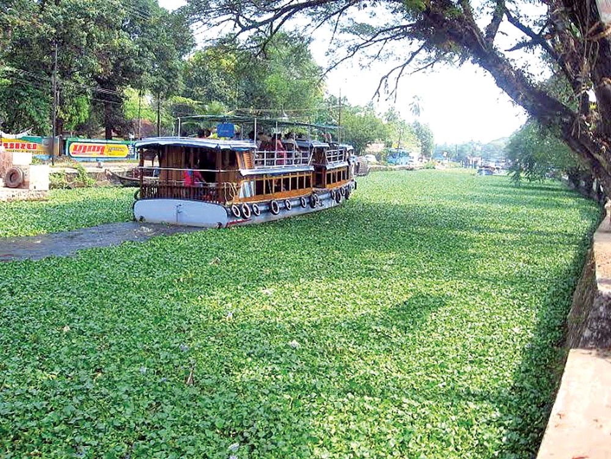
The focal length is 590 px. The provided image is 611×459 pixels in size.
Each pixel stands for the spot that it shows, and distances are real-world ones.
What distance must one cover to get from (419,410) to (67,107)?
102ft

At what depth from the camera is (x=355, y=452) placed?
3.83 meters

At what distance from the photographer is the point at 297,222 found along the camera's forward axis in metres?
15.6

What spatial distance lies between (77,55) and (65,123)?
5.44 m

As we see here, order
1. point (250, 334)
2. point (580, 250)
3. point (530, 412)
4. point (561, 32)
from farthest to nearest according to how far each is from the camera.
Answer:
point (580, 250)
point (561, 32)
point (250, 334)
point (530, 412)

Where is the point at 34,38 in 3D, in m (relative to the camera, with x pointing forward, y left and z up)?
(26.66, 12.14, 8.57)

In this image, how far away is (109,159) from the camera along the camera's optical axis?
29.8 m

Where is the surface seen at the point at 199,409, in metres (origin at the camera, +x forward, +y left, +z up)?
(4.35, 0.77, -1.32)

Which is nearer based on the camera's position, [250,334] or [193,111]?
[250,334]

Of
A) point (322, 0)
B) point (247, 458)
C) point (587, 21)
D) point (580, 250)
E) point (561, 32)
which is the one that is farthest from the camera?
point (322, 0)

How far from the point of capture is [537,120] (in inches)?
457

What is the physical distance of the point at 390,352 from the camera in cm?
568

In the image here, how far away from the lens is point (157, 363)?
17.1 feet

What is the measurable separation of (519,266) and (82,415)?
813 centimetres

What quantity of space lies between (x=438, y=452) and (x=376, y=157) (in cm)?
6815

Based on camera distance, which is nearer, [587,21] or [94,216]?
[587,21]

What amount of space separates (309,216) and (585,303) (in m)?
11.5

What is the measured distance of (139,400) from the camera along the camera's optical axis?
445 cm

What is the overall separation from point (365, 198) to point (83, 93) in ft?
57.0

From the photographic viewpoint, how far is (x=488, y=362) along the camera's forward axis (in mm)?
5512

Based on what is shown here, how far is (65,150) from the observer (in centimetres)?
2770

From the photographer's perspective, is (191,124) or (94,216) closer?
(94,216)

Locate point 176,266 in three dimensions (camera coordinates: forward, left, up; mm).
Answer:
(9336, 2028, -585)
